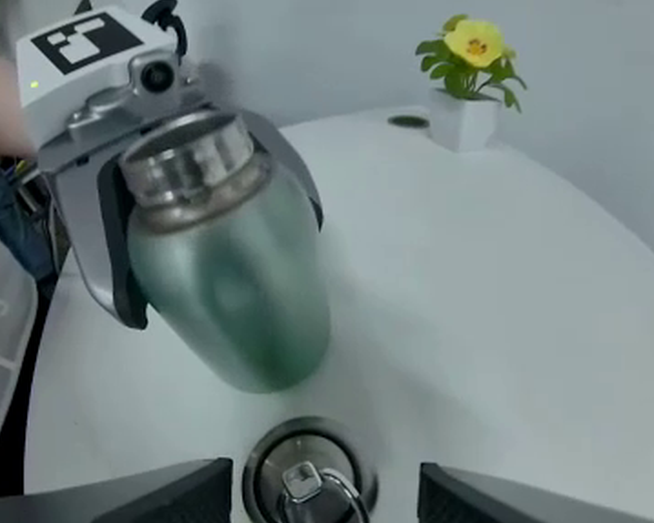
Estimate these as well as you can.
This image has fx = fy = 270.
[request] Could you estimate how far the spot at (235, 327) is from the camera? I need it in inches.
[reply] Depth: 3.9 inches.
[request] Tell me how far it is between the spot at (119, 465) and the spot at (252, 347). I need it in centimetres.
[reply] Close to 12.1 centimetres.
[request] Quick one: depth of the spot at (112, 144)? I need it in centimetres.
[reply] 12.7 centimetres, roughly.
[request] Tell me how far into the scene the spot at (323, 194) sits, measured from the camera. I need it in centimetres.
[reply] Roughly 28.4 centimetres.
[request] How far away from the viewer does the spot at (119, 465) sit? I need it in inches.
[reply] Its depth is about 4.3 inches.
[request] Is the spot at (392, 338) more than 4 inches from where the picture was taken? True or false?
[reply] true
